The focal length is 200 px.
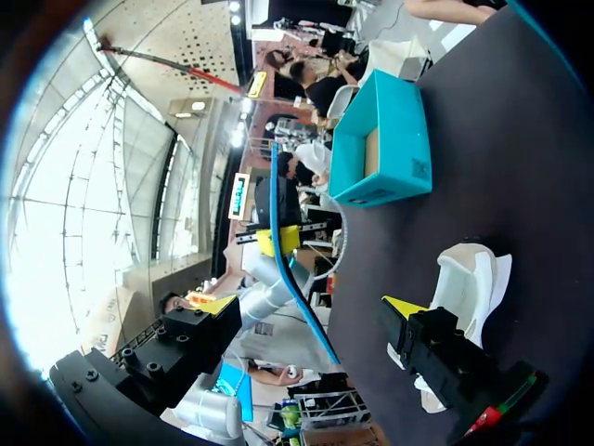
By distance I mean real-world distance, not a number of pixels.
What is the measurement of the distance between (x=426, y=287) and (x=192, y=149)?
23.364 feet

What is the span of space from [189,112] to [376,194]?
6801 mm

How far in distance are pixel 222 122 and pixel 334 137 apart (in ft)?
21.548

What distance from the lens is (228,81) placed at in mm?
4549

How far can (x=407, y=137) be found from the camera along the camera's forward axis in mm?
344

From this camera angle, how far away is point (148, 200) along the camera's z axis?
13.528 feet

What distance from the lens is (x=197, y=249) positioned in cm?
637.4

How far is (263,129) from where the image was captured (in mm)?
5884

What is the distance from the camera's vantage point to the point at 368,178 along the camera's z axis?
0.371 metres

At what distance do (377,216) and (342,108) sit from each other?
1398 mm

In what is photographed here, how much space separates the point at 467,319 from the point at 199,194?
7.228 meters

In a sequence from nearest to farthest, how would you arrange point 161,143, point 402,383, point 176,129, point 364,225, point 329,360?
point 402,383 → point 364,225 → point 329,360 → point 161,143 → point 176,129

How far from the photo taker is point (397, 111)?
34.3 cm

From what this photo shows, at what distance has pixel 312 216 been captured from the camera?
2.791 metres

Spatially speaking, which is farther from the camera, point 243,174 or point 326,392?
point 243,174

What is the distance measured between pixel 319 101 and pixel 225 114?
5573 mm

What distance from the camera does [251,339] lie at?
0.873 m

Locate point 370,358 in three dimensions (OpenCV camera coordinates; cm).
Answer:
(18.3, 39.5, 48.2)

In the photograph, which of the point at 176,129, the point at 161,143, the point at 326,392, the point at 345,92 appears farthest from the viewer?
the point at 176,129

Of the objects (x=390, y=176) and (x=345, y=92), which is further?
(x=345, y=92)

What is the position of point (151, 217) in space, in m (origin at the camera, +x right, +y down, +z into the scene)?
(-4.639, -0.315, 4.316)

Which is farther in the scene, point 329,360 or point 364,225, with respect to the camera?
point 329,360

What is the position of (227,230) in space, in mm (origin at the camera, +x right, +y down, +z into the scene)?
(-3119, 83, 6918)
